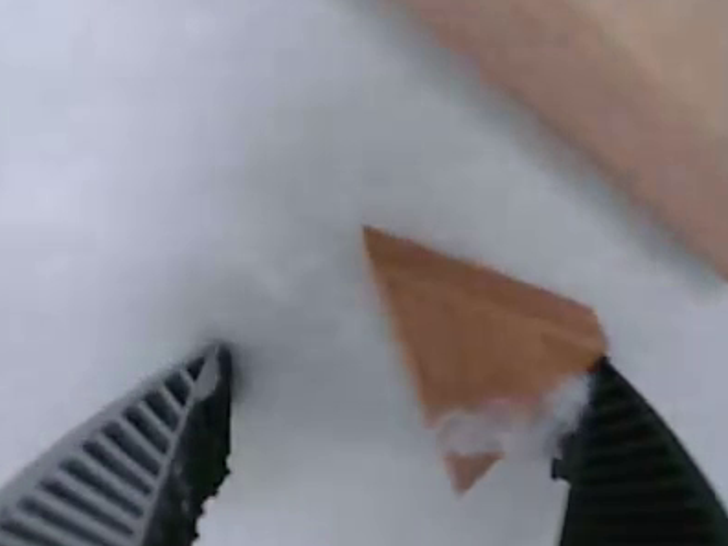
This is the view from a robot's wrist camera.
Question: Please report the distance between the lens and point (673,261). In metres, please. Tell me briefly.
Answer: About 0.102 m from the camera.

Question: Kindly provide the distance between point (629,407) and point (673,261). In metres, please. Tell me briefly.
Answer: About 0.020 m.

Question: Need depth of point (243,177) from the camera. In metres, please. Answer in a sentence.
Answer: That's 0.090 m.

Question: Are the camera and the small brown triangle @ (477,331) separated by more than 0.15 m? (yes/no)
Answer: no

